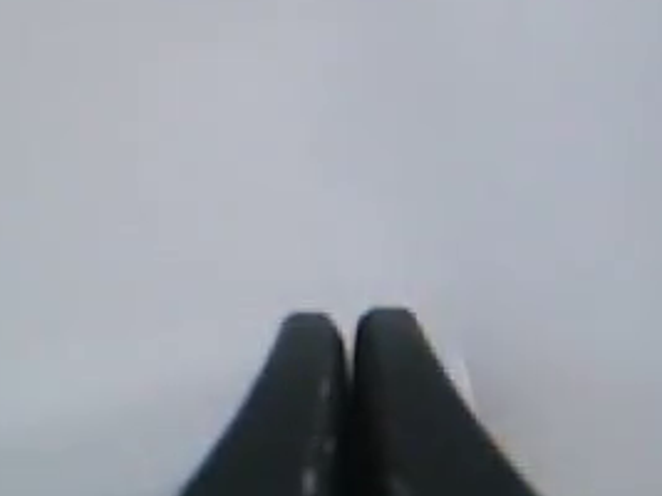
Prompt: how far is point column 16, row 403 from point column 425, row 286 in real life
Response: 9.6 inches

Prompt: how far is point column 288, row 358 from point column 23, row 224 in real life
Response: 24.5 inches

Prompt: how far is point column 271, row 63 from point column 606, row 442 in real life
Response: 10.7 inches

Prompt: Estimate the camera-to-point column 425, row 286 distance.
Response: 26.6 inches

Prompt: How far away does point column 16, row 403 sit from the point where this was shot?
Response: 28.4 inches

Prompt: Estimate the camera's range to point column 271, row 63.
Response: 26.5 inches

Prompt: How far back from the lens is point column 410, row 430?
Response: 3.8 inches

